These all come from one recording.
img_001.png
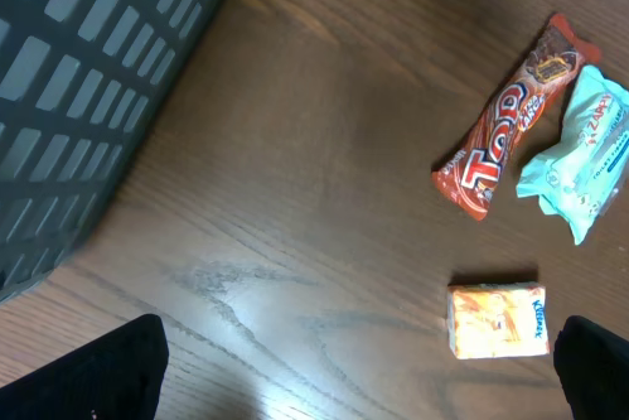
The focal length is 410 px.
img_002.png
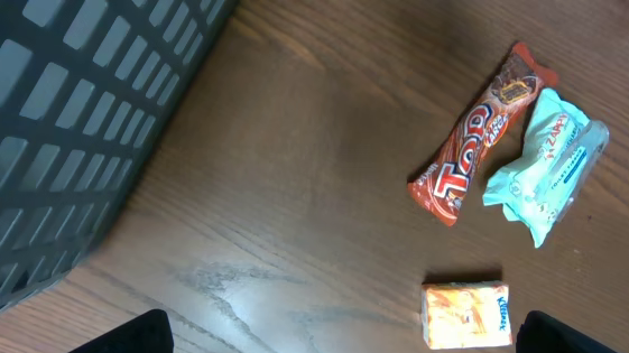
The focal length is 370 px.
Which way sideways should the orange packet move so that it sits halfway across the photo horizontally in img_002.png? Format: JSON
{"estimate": "left"}

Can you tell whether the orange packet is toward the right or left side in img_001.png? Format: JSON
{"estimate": "right"}

